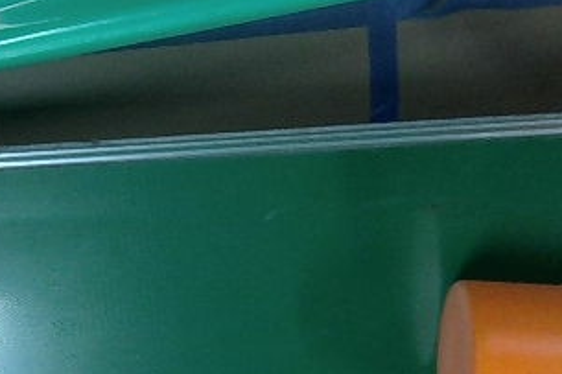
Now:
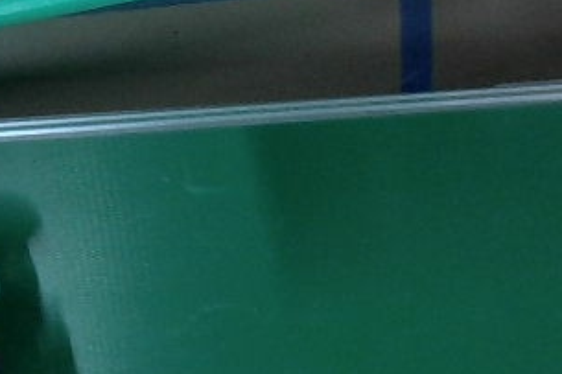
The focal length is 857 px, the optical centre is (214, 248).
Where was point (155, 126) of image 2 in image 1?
[142, 159]
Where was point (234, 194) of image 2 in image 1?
[211, 218]
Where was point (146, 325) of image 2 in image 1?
[135, 330]
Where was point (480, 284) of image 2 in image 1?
[427, 298]
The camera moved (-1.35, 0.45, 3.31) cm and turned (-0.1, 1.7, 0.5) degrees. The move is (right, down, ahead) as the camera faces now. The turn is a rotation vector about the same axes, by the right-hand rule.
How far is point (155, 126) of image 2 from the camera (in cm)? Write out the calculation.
Same point in image 1: (142, 159)
Lens distortion: small
Without the rotation = (142, 159) rotated by (0.1, -1.7, -0.5) degrees = (116, 158)
Shift in x = 116 - 155 = -39 px
Pixels from centre = 116 - 214 = -98 px
Depth = (focal length * move right - pixels from centre * move ahead) / shift = (857 * (-1.35) - (-98) * 3.31) / (-39) = (-1156.95 - (-324.38)) / (-39) = -832.57 / (-39) = 21.3 cm
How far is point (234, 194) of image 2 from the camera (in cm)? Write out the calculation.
Same point in image 1: (211, 218)
Lens distortion: small
Without the rotation = (211, 218) rotated by (0.1, -1.7, -0.5) degrees = (185, 217)
Shift in x = 185 - 234 = -49 px
Pixels from centre = 185 - 214 = -29 px
Depth = (focal length * move right - pixels from centre * move ahead) / shift = (857 * (-1.35) - (-29) * 3.31) / (-49) = (-1156.95 - (-95.99)) / (-49) = -1060.96 / (-49) = 21.7 cm
